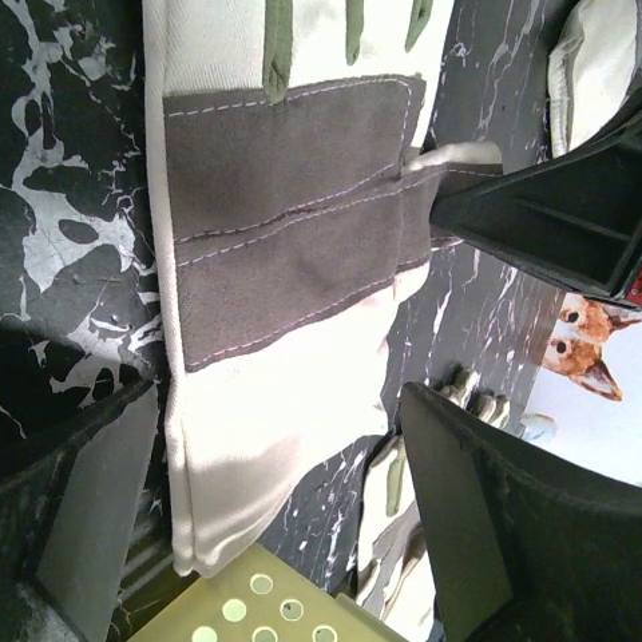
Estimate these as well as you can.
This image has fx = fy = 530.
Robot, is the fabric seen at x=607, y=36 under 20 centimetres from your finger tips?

no

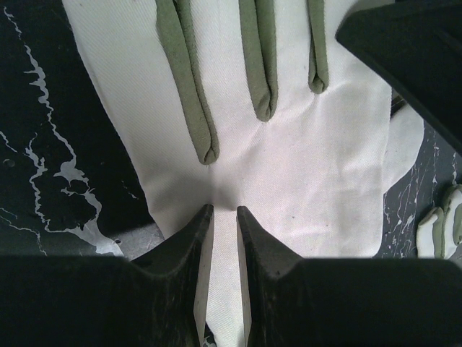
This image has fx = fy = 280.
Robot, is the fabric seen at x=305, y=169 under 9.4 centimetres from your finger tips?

yes

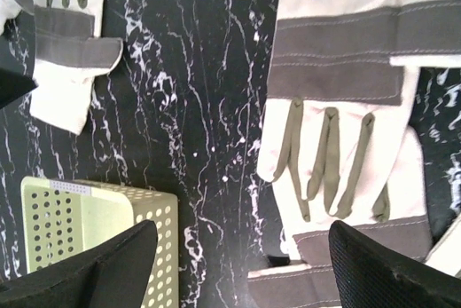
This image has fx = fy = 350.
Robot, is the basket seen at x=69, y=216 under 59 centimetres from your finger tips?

yes

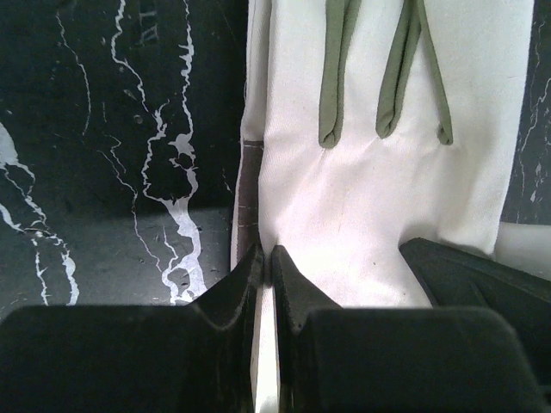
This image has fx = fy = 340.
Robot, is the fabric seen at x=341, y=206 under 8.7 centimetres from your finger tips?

yes

